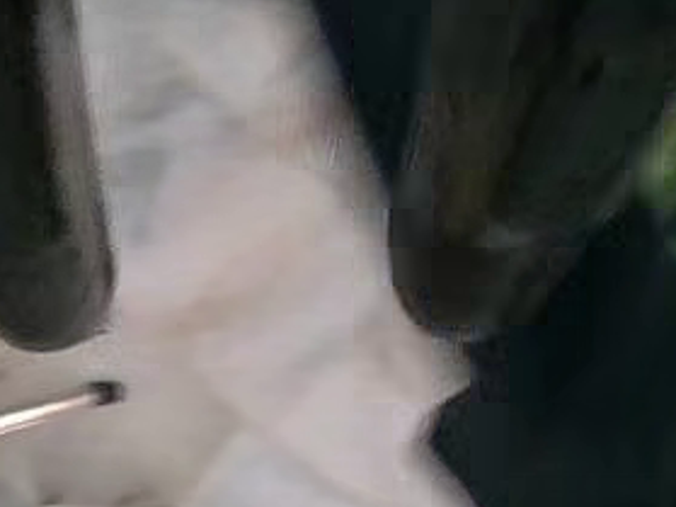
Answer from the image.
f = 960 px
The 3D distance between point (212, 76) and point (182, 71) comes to 3 cm.
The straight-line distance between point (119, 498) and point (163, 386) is 17 cm.
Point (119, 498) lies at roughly 109 cm from the camera.
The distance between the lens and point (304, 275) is 95 cm.
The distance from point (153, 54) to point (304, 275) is 26 cm.
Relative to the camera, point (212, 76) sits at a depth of 93 cm.
